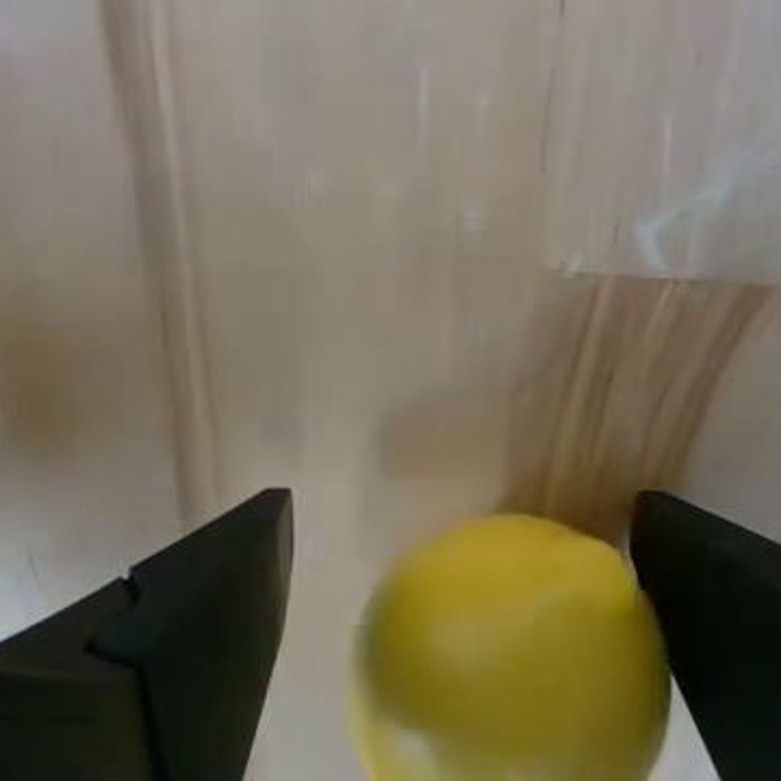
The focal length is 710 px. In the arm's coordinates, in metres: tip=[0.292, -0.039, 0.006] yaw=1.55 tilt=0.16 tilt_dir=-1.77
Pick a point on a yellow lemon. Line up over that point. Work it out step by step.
Yellow lemon: pixel (513, 675)
Spot straight below the gripper: (466, 520)
Error right in the picture ~ 0.007 m
Error up in the picture ~ -0.011 m
Picture right, in the arm's axes = (cos(yaw), sin(yaw)) = (cos(1.55), sin(1.55)) = (0.021, 1.000)
Picture up, in the arm's axes = (-sin(yaw), cos(yaw)) = (-1.000, 0.021)
Move = error right * picture right + error up * picture up = 0.007 * (0.021, 1.000) + (-0.011) * (-1.000, 0.021) = (0.011, 0.007) m
Target = tip + move = (0.292, -0.039) + (0.011, 0.007) = (0.303, -0.032) m
Length of the move = sqrt(0.011**2 + 0.007**2) = 0.013 m
Lined up to begin with (within 0.02 m)? 0.013 < 0.02, so yes
